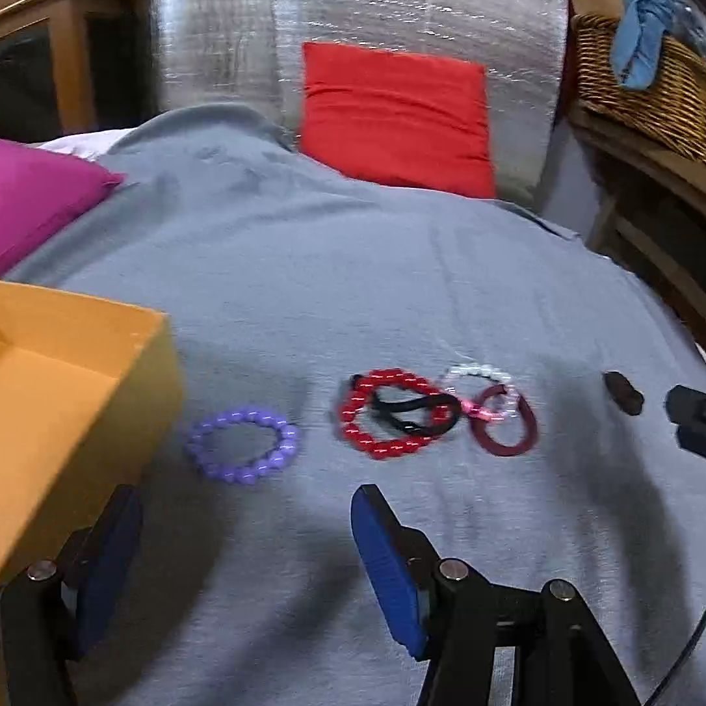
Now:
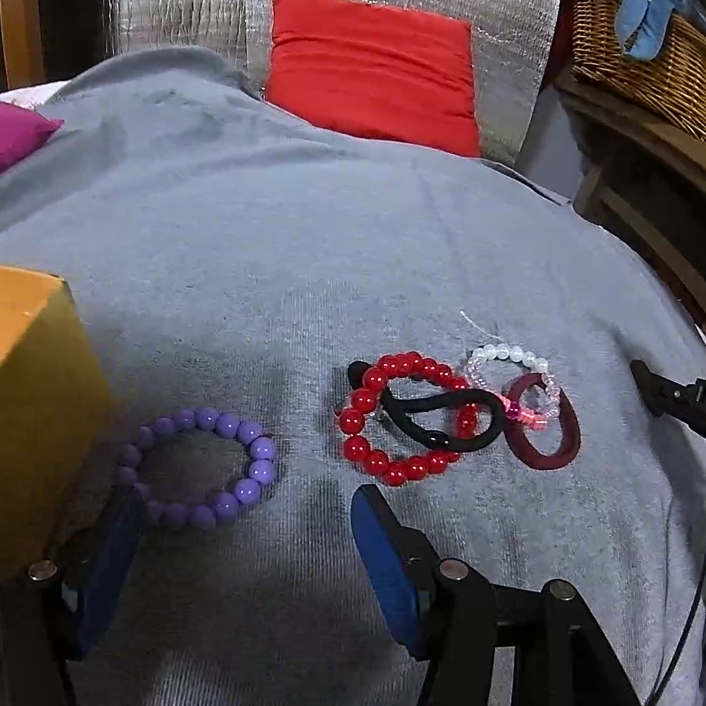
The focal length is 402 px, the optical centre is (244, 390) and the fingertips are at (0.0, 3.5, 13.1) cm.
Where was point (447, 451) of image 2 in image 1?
[420, 437]
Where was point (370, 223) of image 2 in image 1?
[381, 267]
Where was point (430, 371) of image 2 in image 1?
[410, 382]
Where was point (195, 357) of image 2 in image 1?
[242, 372]
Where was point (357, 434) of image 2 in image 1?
[352, 422]
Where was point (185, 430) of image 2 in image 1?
[234, 422]
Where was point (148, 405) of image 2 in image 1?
[206, 405]
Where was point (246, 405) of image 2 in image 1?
[278, 405]
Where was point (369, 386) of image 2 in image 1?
[361, 390]
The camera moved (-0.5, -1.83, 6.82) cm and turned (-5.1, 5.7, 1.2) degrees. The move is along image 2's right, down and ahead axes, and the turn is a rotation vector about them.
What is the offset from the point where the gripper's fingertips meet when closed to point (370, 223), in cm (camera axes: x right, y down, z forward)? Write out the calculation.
Match in image 1: (381, 267)
Lens distortion: large, but it mostly cancels out here
With the camera's turn undone = (381, 267) rotated by (5.1, -5.7, -1.2) degrees = (338, 228)
Disparity in x = 338 - 370 = -32 px
Pixels from centre = 338 - 244 = 94 px
Depth = (focal length * move right - pixels from centre * move ahead) / disparity = (402 * (-0.5) - 94 * 6.82) / (-32) = (-201 - 641.08) / (-32) = -842.08 / (-32) = 26.3 cm
Right of the camera: about 9.1 cm
Down from the camera: about -12.1 cm
From the fingertips = (right, down, depth) - fingertips = (9.1, -12.1, 26.3) - (0.0, 3.5, 13.1) = (9.1, -15.6, 13.2) cm
If I closed now, would that point be between the fingertips? no
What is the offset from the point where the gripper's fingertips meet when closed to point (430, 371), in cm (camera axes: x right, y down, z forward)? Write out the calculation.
Match in image 1: (410, 382)
Lens distortion: large, but it mostly cancels out here
With the camera's turn undone = (410, 382) rotated by (5.1, -5.7, -1.2) degrees = (365, 344)
Disparity in x = 365 - 430 = -65 px
Pixels from centre = 365 - 244 = 121 px
Depth = (focal length * move right - pixels from centre * move ahead) / disparity = (402 * (-0.5) - 121 * 6.82) / (-65) = (-201 - 825.22) / (-65) = -1026.22 / (-65) = 15.8 cm
Right of the camera: about 7.9 cm
Down from the camera: about -0.8 cm
From the fingertips = (right, down, depth) - fingertips = (7.9, -0.8, 15.8) - (0.0, 3.5, 13.1) = (7.9, -4.3, 2.7) cm
If I closed now, would that point be between the fingertips? no
